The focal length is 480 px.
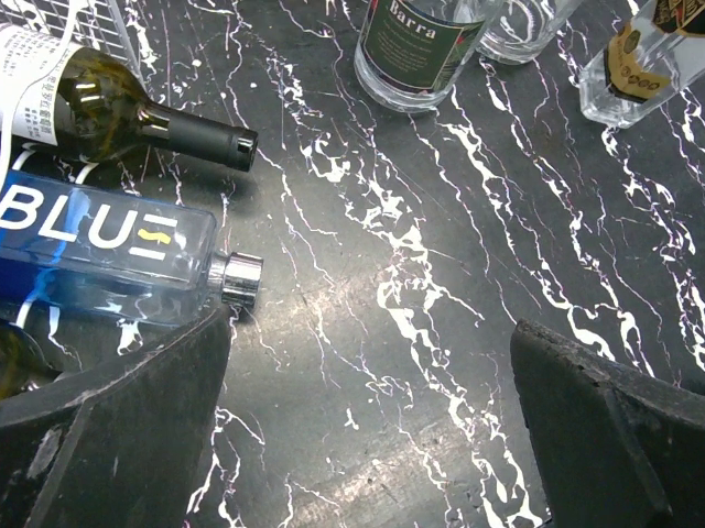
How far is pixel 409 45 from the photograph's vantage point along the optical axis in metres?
0.348

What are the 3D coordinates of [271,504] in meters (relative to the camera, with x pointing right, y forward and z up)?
(-0.054, 0.319, -0.162)

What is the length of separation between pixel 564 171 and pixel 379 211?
192mm

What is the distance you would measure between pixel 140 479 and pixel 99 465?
0.65 inches

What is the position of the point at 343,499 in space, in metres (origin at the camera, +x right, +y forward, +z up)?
(-0.006, 0.328, -0.164)

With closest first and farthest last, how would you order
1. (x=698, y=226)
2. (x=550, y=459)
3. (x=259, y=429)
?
(x=550, y=459)
(x=259, y=429)
(x=698, y=226)

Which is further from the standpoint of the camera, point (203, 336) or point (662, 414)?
point (203, 336)

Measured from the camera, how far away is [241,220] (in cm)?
37.0

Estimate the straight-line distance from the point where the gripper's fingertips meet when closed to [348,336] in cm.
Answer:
21.5

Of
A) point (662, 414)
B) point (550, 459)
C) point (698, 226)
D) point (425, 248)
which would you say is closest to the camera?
point (662, 414)

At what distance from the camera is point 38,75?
0.944 ft

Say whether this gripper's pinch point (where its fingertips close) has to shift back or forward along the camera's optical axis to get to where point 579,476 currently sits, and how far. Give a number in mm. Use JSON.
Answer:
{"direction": "back", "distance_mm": 52}

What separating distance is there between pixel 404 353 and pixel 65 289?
23.1cm

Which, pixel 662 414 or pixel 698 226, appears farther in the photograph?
pixel 698 226

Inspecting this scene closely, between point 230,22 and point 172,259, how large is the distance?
0.819 ft

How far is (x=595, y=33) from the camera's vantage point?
19.93 inches

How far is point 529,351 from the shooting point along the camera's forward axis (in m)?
0.130

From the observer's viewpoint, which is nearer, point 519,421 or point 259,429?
point 259,429

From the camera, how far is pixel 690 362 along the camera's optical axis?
414 millimetres

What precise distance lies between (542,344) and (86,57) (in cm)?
32.4

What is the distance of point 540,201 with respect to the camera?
430 mm

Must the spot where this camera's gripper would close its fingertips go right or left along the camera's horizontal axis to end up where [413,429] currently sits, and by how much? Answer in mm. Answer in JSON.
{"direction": "right", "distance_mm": 41}

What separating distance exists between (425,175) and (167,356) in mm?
336

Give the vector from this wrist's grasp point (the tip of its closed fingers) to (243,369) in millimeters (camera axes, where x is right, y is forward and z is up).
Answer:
(-81, 191, -55)

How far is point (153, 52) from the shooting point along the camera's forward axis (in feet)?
1.300

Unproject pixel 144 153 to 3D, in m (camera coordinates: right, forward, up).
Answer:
(-0.158, 0.370, 0.084)

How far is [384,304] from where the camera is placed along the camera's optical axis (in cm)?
37.4
